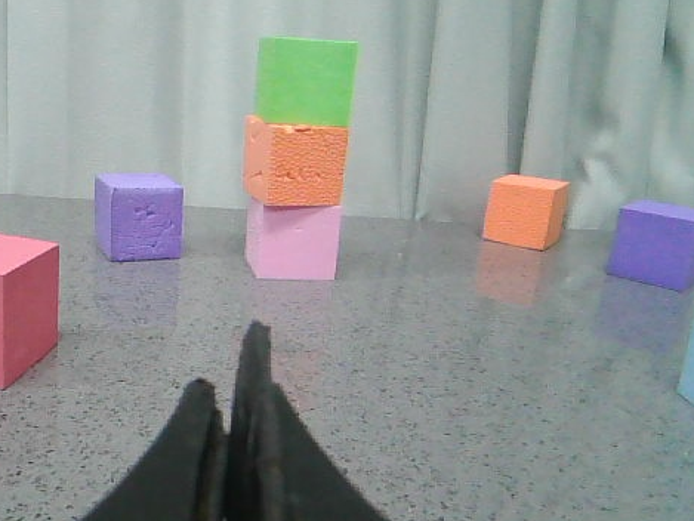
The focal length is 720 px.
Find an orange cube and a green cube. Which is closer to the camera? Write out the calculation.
Orange cube: at (527, 204), depth ≈ 69.9 cm
Green cube: at (304, 74), depth ≈ 51.5 cm
Depths: 51.5 < 69.9
Closer: green cube
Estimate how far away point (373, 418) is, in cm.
35.9
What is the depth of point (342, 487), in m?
0.09
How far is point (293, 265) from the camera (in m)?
0.56
